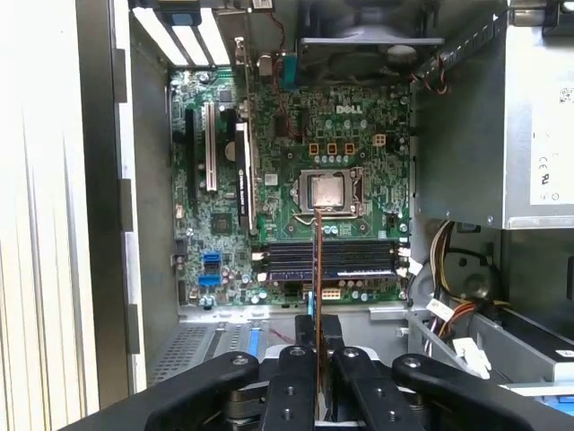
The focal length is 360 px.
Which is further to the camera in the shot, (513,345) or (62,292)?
(62,292)

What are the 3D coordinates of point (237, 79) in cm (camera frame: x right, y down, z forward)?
(-5.1, -14.1, 35.7)

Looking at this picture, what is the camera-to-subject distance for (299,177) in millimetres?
364

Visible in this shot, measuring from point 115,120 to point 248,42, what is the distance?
0.144 meters

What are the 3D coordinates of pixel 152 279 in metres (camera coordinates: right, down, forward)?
(-0.117, 0.052, 0.307)

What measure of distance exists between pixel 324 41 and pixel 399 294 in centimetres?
27.0

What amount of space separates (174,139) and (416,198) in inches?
10.22

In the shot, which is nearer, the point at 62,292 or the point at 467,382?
the point at 467,382

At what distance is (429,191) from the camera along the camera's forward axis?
34.6cm

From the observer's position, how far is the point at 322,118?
364mm

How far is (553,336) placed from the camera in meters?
0.281

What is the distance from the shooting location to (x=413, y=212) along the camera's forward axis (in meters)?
0.383

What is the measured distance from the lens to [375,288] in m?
0.379

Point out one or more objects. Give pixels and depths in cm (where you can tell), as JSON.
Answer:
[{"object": "ram", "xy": [314, 260]}, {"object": "processor socket", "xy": [327, 190], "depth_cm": 36.4}]

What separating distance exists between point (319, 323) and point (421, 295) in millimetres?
277

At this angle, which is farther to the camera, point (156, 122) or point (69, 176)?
point (69, 176)

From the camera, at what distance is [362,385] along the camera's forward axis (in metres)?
0.094

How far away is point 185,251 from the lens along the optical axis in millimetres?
364
